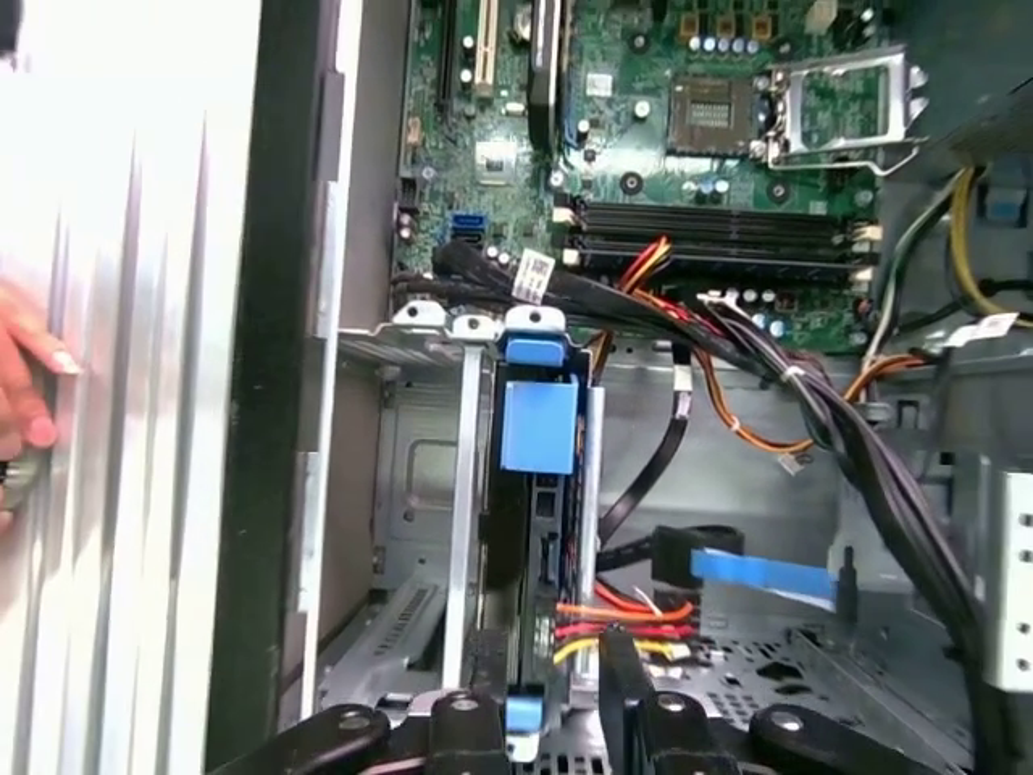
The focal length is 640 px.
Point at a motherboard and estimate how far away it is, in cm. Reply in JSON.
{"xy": [578, 129], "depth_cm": 32.9}
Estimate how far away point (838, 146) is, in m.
0.31
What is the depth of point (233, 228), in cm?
35.2
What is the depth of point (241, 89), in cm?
35.5
